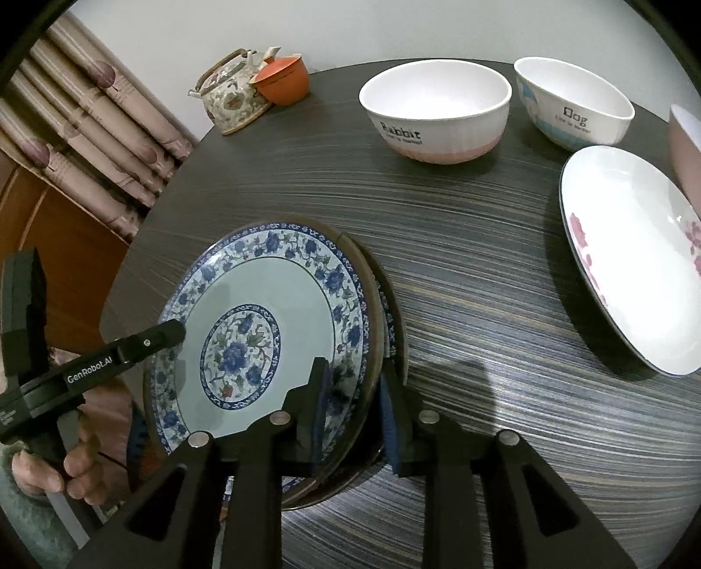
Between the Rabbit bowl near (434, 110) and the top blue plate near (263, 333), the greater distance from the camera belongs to the Rabbit bowl.
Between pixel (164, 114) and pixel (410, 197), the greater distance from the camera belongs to pixel (164, 114).
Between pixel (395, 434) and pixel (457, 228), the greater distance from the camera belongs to pixel (457, 228).
